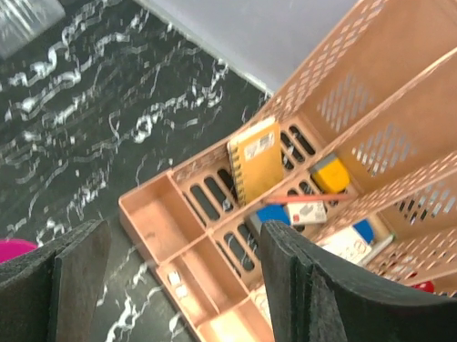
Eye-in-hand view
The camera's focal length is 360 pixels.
A curtain drawn across the picture starting from the right side would cover which first, the blue eraser near (367, 236) or the yellow spiral notebook near (256, 148)? -> the blue eraser
Suppose a robot drags the blue eraser near (367, 236) a little to the left. Relative to the image, is that toward the centre or away from the centre? -> toward the centre
